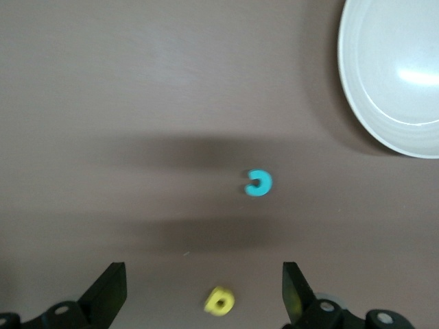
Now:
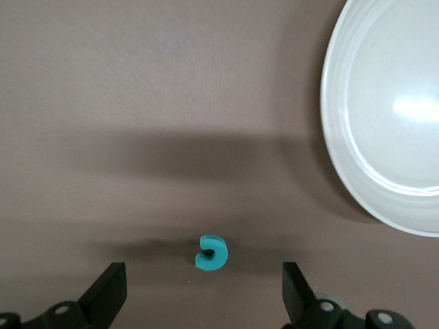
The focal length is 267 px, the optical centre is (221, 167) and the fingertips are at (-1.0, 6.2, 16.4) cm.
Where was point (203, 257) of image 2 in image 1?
[252, 185]
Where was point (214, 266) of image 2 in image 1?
[260, 191]
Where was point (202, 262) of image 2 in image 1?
[252, 188]
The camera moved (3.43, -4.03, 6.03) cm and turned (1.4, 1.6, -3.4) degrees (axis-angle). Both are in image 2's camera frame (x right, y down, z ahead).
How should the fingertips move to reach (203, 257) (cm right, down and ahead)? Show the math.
Same point in image 1: (252, 185)
Lens distortion: small
Without the rotation = (252, 185) rotated by (-1.4, -1.6, 3.4) degrees = (243, 193)
Shift in y = 193 - 257 = -64 px
Pixels from centre = 193 - 167 = 26 px
Depth = (focal length * move down - pixels from centre * move ahead) / shift = (267 * (-4.03) - 26 * 6.03) / (-64) = (-1076.01 - 156.78) / (-64) = -1232.79 / (-64) = 19.3 cm
Right of the camera = (x - centre x) * depth / focal length = (203 - 221) * 19.3 / 267 = -1.3 cm
Down from the camera = (y - centre y) * depth / focal length = (257 - 167) * 19.3 / 267 = 6.5 cm
Offset = (right, down, depth) - fingertips = (-1.3, 6.5, 19.3) - (-1.0, 6.2, 16.4) = (-0.3, 0.3, 2.9) cm
Between the fingers? no
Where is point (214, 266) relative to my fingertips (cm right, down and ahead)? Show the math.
Same point in image 1: (260, 191)
Lens distortion: small
Without the rotation = (260, 191) rotated by (-1.4, -1.6, 3.4) degrees = (251, 200)
Shift in y = 200 - 266 = -66 px
Pixels from centre = 200 - 167 = 33 px
Depth = (focal length * move down - pixels from centre * move ahead) / shift = (267 * (-4.03) - 33 * 6.03) / (-66) = (-1076.01 - 198.99) / (-66) = -1275 / (-66) = 19.3 cm
Right of the camera = (x - centre x) * depth / focal length = (214 - 221) * 19.3 / 267 = -0.5 cm
Down from the camera = (y - centre y) * depth / focal length = (266 - 167) * 19.3 / 267 = 7.2 cm
Offset = (right, down, depth) - fingertips = (-0.5, 7.2, 19.3) - (-1.0, 6.2, 16.4) = (0.5, 1.0, 2.9) cm
Between the fingers? no
